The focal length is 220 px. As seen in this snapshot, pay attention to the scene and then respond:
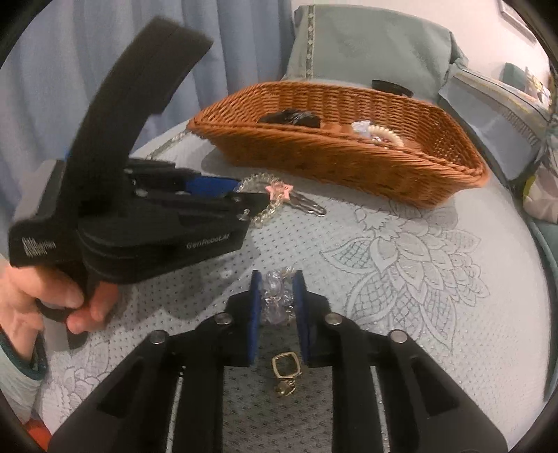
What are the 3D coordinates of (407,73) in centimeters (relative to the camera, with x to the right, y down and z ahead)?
(56.8, -67.5, 63.5)

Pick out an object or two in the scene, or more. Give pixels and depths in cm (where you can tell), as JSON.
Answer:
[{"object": "gold charm", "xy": [286, 369], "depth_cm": 9.5}, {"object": "crystal chain", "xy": [274, 282]}]

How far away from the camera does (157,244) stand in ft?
0.230

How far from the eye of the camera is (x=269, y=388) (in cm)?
8.9

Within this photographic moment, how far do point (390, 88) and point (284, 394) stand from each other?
96.3cm

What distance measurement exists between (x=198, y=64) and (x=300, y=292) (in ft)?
2.488

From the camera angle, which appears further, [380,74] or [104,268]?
[380,74]

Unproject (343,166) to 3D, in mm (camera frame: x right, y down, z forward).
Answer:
(54, -49, 166)

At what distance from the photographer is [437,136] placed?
196 mm

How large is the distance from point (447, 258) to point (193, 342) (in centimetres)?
17.9

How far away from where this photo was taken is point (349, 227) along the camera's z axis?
160 millimetres

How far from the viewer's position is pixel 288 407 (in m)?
0.081

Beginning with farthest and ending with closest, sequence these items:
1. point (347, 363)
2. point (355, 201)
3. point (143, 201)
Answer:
point (355, 201) > point (143, 201) > point (347, 363)

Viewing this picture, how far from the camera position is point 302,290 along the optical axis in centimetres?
9.9

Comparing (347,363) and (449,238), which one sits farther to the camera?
(449,238)

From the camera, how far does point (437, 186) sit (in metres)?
0.132

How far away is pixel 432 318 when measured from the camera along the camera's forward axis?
0.102 m

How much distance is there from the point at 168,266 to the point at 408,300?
0.137m
